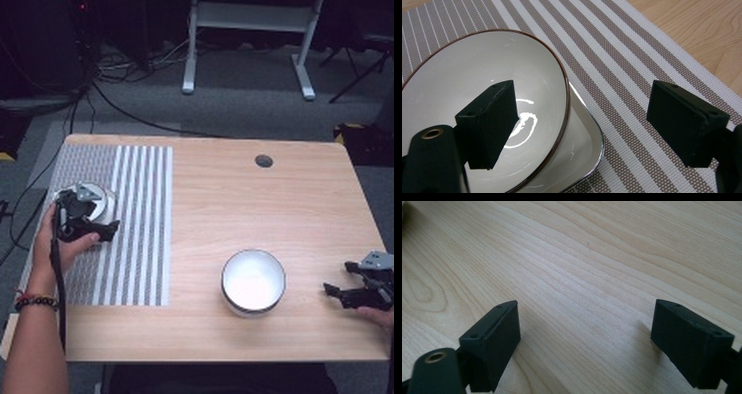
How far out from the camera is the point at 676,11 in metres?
0.218

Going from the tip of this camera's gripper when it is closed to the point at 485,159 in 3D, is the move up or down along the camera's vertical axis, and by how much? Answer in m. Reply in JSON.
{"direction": "down", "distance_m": 0.031}

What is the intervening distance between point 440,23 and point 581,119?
9.79 inches

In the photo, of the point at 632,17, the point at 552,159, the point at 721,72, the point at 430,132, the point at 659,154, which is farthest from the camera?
the point at 632,17

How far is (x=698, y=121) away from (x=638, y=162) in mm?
95

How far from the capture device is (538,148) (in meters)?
0.155

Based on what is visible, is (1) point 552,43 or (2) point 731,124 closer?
(2) point 731,124

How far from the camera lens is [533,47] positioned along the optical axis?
131 millimetres

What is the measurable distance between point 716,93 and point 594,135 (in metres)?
0.127

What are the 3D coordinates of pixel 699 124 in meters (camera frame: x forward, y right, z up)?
(0.067, 0.050, -0.011)

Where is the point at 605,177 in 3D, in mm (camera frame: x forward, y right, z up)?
(147, 29, -68)

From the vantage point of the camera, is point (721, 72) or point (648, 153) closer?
point (648, 153)

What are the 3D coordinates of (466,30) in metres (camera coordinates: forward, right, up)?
(0.236, -0.145, 0.091)

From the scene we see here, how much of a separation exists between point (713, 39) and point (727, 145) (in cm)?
18.6

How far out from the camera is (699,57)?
0.615 feet

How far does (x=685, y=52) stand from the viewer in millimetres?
191

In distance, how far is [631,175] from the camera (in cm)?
14.6

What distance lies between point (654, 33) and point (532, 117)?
0.171m

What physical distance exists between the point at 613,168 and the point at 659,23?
17.8 cm

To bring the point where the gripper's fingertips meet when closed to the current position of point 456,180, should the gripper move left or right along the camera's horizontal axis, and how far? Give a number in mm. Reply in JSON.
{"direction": "left", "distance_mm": 36}

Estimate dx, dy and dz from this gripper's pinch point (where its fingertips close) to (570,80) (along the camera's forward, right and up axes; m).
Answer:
(0.081, -0.007, 0.012)

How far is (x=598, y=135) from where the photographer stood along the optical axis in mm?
150

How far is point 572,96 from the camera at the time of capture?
16.9 cm

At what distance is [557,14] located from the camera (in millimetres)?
232

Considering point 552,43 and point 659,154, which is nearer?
point 659,154

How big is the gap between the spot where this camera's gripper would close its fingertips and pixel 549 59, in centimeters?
3.5

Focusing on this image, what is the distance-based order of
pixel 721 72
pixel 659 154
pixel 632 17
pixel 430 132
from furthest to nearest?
pixel 632 17, pixel 721 72, pixel 659 154, pixel 430 132
